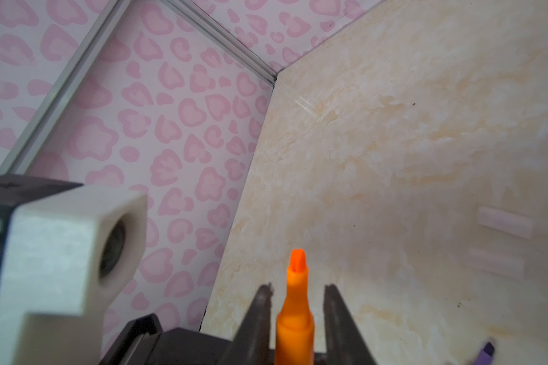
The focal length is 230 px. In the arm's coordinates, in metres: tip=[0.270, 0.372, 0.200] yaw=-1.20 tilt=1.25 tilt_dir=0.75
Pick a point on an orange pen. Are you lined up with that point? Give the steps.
Orange pen: pixel (296, 328)
Going straight down, the gripper lands at: (463, 323)
Offset right in the image ≈ 0.009 m, ignoring height (the point only appears left of the landing spot because of the viewpoint)
Offset up in the image ≈ -0.010 m
Image right, in the arm's axes = (cos(yaw), sin(yaw)) = (cos(-1.20), sin(-1.20)) = (0.362, -0.932)
Image up, in the arm's axes = (-sin(yaw), cos(yaw)) = (0.932, 0.362)
Move = offset right × image right + offset up × image up = 0.009 × (0.362, -0.932) + (-0.010) × (0.932, 0.362) = (-0.006, -0.012) m
Target = tip + move = (0.270, 0.372) + (-0.006, -0.012) = (0.264, 0.360) m
Length of the move = √((-0.006)² + (-0.012)²) = 0.013 m
Lined up (within 0.02 m)? 0.013 < 0.02, so yes
